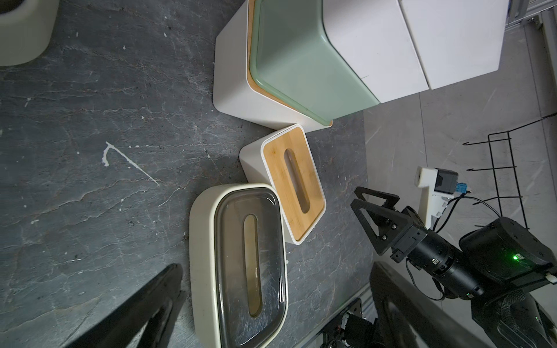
- measured depth of the spot at pixel (58, 280): 0.180 meters
- measured depth of the spot at pixel (187, 160): 0.272 meters
- measured depth of the spot at pixel (426, 30): 0.173 meters
- measured depth of the spot at pixel (347, 282): 0.558 meters
- measured depth of the spot at pixel (59, 122): 0.190 meters
- measured depth of the spot at pixel (213, 59): 0.317 meters
